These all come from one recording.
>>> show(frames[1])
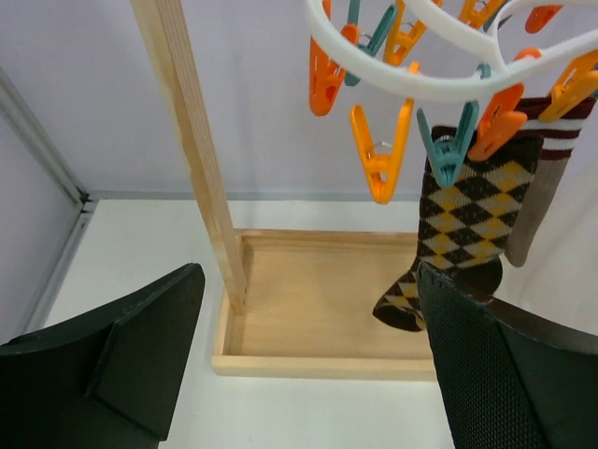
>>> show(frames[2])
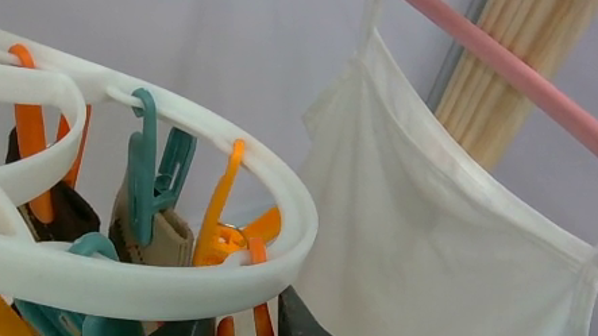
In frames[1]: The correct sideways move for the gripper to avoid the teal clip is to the left.
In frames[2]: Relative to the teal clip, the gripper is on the right.
